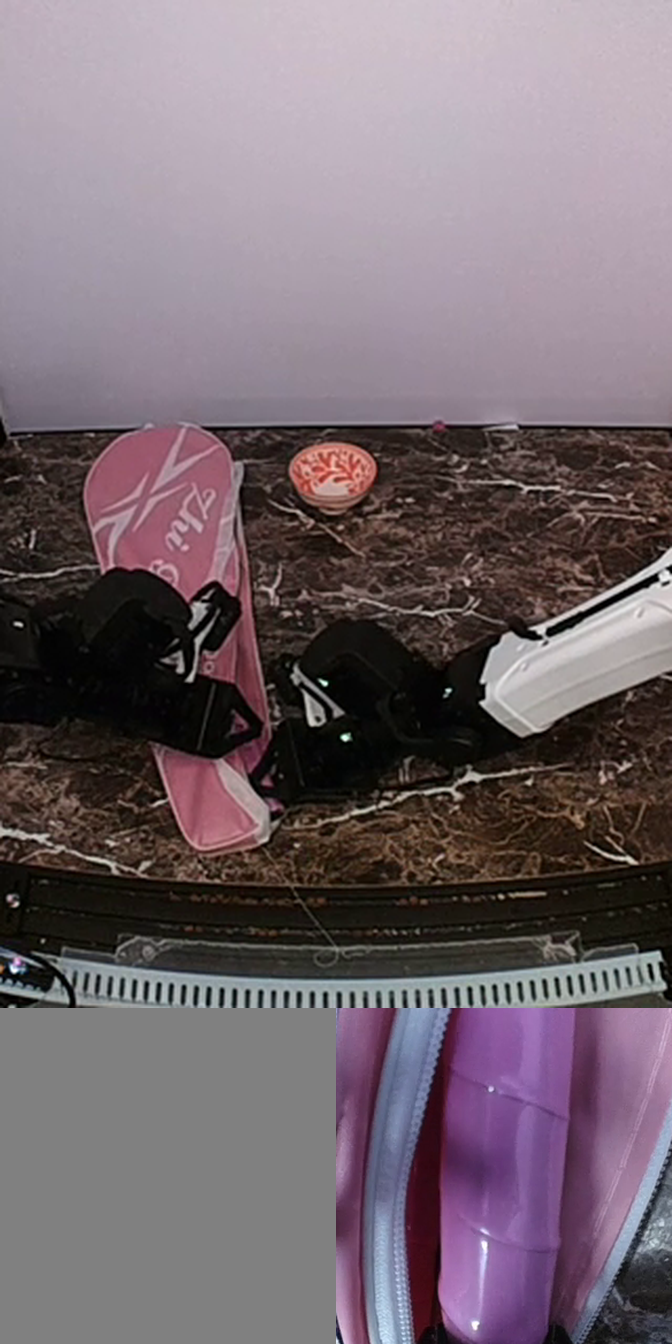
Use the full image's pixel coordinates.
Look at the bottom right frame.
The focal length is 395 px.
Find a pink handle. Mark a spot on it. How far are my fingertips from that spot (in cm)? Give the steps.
Where the fingertips would meet: at (493, 1343), depth ≈ 9.4 cm
Pink handle: at (509, 1155), depth ≈ 7.1 cm
Forward = object depth − fingertip depth = 7.1 − 9.4 = -2.3 cm
Right of the fingertips ≈ 0.3 cm
Down from the fingertips ≈ -5.0 cm
Straight-line distance = √(forward² + right² + down²) = √((-2.3)² + 0.3² + (-5.0)²) = 5.5 cm
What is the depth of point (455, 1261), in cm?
7.7
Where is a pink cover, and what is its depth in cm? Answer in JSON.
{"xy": [641, 1039], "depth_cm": 7.7}
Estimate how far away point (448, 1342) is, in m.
0.082
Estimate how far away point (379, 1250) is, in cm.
8.8
